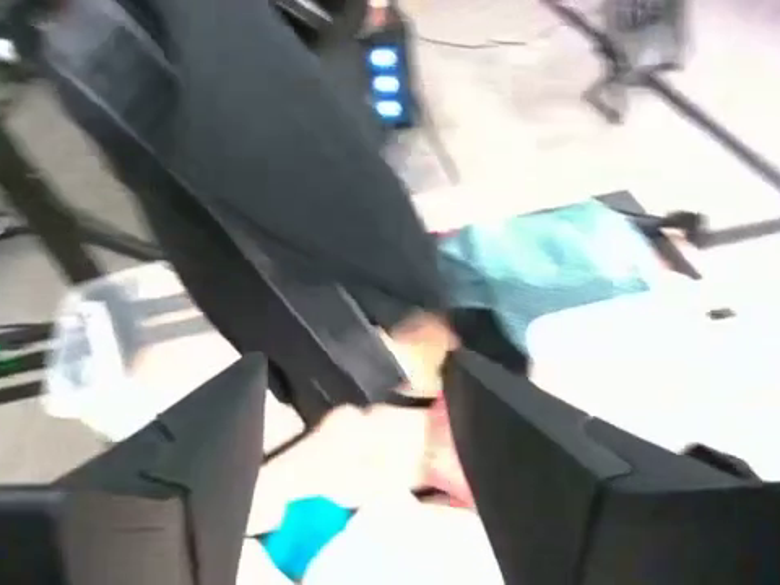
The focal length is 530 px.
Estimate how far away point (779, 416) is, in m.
0.510
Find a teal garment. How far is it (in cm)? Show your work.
Location: (553, 260)
Edge pixels: (458, 306), (629, 222)
Apparent span = √((629 - 458)² + (306 - 222)²) = 191 px
Physical span ≈ 23.8 cm
Depth = focal length × physical span / apparent span = 530 × 23.8 / 191 = 66.0 cm
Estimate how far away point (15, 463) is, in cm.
160.5
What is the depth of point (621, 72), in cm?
216.6
